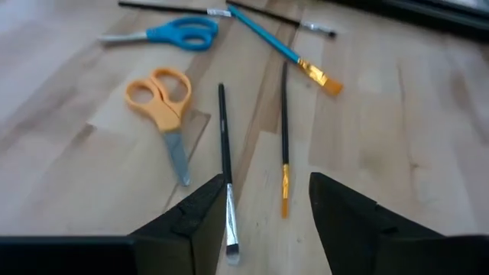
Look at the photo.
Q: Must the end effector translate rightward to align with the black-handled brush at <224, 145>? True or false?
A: false
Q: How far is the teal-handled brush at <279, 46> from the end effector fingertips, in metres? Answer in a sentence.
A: The separation between the fingertips and the teal-handled brush at <279, 46> measures 0.210 metres.
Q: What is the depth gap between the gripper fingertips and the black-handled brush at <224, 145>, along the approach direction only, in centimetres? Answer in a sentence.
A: The along-axis distance from the fingertips to the black-handled brush at <224, 145> works out to 8.4 centimetres.
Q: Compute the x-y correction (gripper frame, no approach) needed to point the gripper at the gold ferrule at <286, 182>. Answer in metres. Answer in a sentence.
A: To center the gold ferrule at <286, 182> on the tool axis, the gripper moves 0.019 metres to the right and 0.036 metres down.
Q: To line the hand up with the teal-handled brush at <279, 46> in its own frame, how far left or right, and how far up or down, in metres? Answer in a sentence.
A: The in-plane displacement from the gripper axis to the teal-handled brush at <279, 46> amounts to 0.026 metres to the right and 0.060 metres up.
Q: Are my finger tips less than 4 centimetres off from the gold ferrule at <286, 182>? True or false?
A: false
